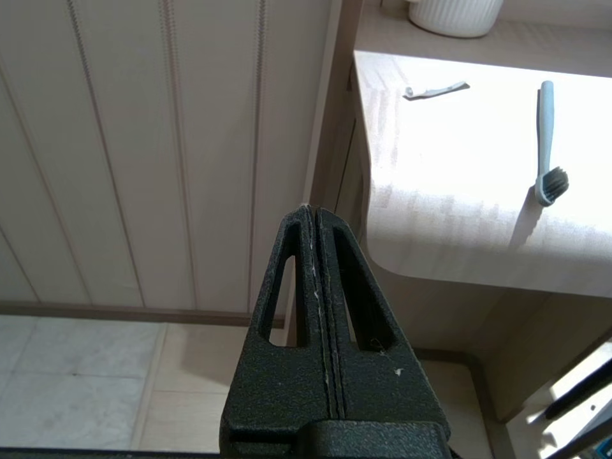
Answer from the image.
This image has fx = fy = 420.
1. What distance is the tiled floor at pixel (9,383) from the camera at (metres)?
About 0.94 m.
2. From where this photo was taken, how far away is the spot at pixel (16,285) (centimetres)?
The spot at pixel (16,285) sits about 101 cm away.
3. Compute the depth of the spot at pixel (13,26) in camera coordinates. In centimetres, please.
The spot at pixel (13,26) sits about 55 cm away.
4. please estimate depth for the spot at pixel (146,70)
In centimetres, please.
I'd estimate 60 cm.
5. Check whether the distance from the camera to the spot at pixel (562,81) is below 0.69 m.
yes
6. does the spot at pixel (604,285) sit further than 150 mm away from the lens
yes
